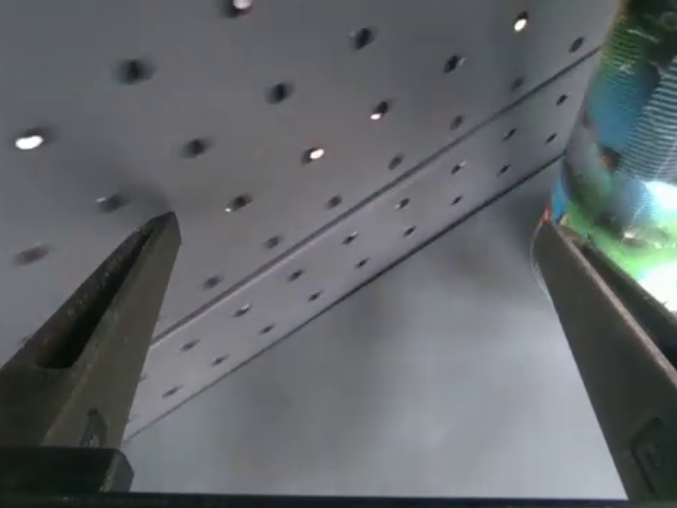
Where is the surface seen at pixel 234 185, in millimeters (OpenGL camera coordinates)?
(-28, 19, -125)

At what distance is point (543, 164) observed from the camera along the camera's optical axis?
0.214 meters

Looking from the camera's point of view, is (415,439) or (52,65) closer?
(52,65)

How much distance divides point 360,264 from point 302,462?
83 millimetres

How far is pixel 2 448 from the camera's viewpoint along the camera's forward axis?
6.0 centimetres

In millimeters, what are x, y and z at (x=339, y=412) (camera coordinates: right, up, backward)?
(0, -65, -189)

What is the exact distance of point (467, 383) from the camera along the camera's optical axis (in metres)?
0.184

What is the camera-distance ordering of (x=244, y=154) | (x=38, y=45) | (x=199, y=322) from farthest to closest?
(x=199, y=322)
(x=244, y=154)
(x=38, y=45)

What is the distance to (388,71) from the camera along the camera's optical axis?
0.412 feet

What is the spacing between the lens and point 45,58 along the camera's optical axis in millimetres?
80

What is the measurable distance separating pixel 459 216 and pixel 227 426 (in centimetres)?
13.6

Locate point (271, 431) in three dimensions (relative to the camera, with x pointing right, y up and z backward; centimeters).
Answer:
(-2.8, -7.4, -19.0)

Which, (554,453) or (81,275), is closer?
(81,275)

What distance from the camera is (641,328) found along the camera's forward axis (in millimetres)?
90

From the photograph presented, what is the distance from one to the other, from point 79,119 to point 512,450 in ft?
0.567

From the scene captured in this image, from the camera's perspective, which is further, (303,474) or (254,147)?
(303,474)

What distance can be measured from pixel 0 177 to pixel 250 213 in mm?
63

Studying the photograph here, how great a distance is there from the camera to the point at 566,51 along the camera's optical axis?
6.36 inches

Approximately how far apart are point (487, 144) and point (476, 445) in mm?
114

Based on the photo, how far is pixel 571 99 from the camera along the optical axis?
18.6 centimetres

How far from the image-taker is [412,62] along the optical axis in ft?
0.420

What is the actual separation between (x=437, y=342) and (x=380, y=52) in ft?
0.392

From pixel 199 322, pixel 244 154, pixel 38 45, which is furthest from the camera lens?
pixel 199 322
